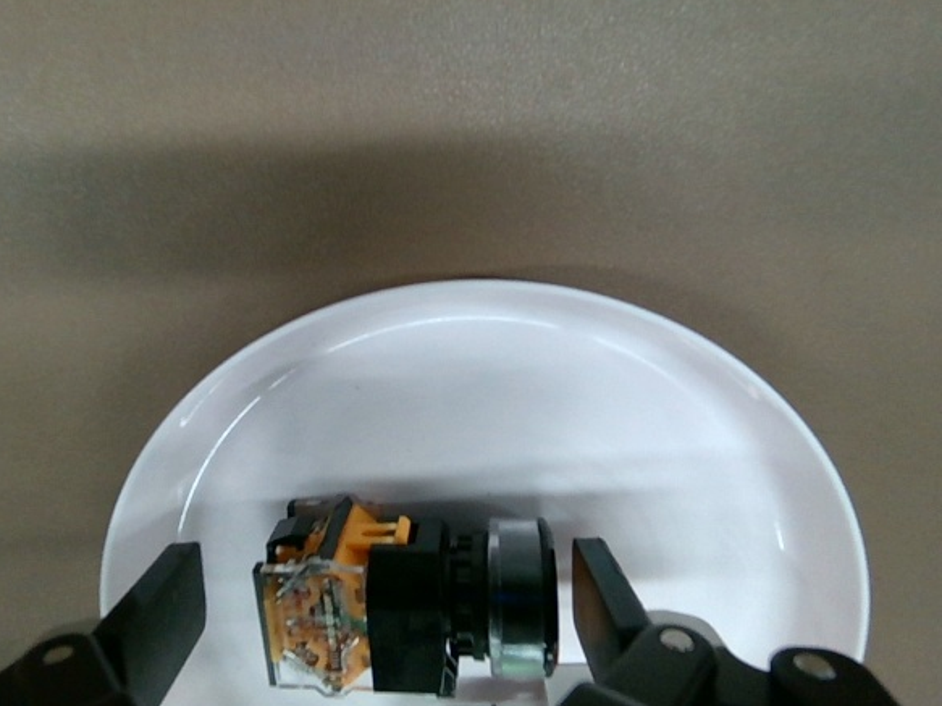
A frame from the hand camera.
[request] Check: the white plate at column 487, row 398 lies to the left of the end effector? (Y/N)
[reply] N
